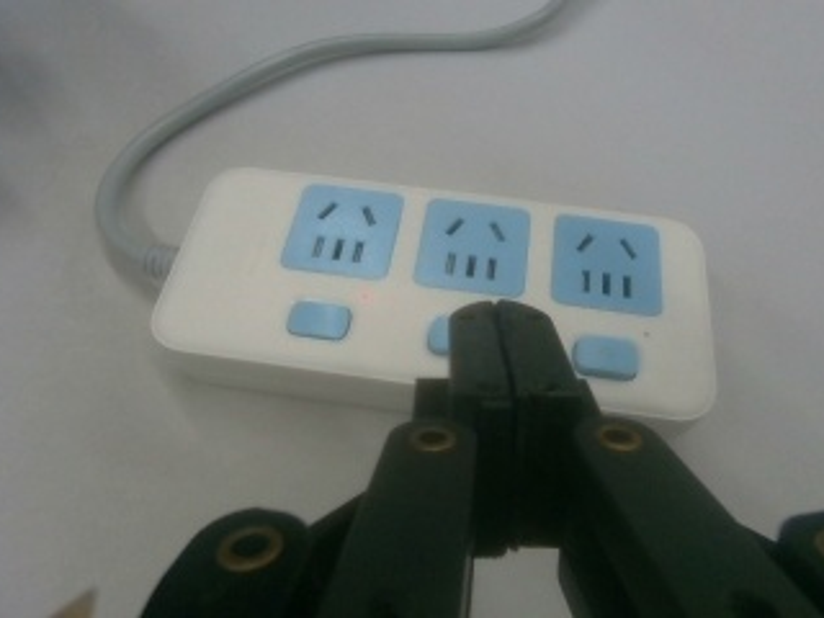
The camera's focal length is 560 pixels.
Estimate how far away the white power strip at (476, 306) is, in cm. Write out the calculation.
True size ≈ 16.2 cm
Edge pixels: (173, 272), (708, 333)
Size in the image = √((708 − 173)² + (333 − 272)²) = 538 px
Distance from the camera = focal length × true size ÷ size in the image = 560 × 16.2 ÷ 538 = 16.9 cm
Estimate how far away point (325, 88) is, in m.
0.249
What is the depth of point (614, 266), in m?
0.175
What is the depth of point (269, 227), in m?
0.178
